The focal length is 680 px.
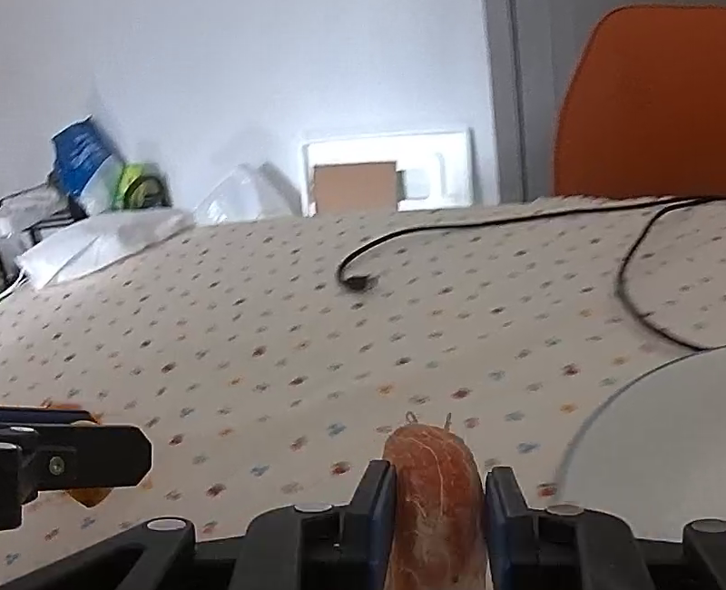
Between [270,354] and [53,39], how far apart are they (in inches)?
78.93

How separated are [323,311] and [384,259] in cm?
8.7

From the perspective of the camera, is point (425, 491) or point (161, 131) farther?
point (161, 131)

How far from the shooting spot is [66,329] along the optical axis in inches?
18.75

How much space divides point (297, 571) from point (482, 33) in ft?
5.705

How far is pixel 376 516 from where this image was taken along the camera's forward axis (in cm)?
10.1

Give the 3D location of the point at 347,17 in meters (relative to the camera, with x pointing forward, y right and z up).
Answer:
(1.707, -0.056, 0.738)

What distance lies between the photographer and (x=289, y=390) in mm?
353

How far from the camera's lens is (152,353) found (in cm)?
41.8

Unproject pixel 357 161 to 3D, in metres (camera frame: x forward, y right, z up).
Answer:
(1.836, -0.020, 0.366)

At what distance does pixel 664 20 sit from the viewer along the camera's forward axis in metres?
0.677

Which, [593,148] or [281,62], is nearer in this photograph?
[593,148]

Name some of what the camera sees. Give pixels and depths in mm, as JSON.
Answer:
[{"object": "plate", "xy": [716, 406], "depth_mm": 241}]

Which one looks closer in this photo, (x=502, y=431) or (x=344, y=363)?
(x=502, y=431)

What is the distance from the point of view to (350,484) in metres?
0.280

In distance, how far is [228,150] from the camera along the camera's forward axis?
1.952 metres

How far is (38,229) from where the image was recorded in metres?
1.979

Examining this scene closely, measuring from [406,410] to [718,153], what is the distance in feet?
1.816
